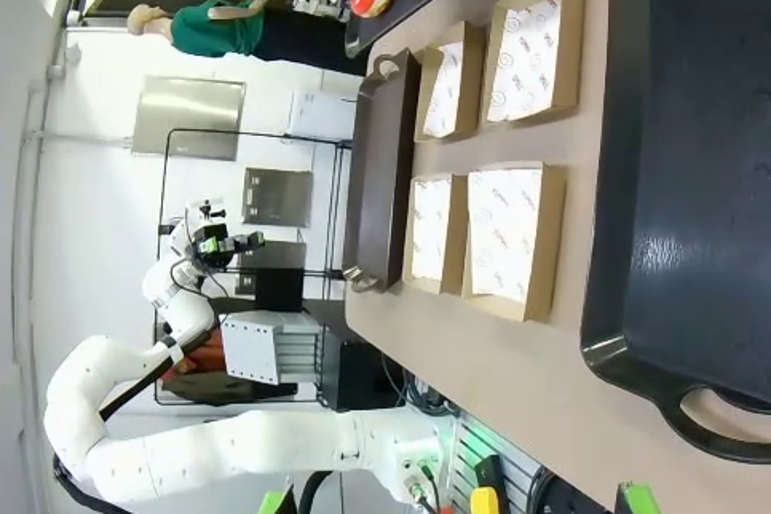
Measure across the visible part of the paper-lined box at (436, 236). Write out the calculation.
Real size ≈ 14.3 cm
Edge pixels: (431, 291), (442, 176)
Size in the image = √((442 - 431)² + (291 - 176)²) = 116 px
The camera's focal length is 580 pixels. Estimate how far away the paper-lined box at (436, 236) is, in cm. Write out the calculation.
Distance = focal length · real size / size in the image = 580 · 14.3 / 116 = 71.5 cm
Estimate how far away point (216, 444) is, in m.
0.917
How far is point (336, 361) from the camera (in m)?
1.806
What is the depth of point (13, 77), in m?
2.542
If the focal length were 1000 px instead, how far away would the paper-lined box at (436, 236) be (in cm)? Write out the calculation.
Distance = focal length · real size / size in the image = 1000 · 14.3 / 116 = 123.3 cm
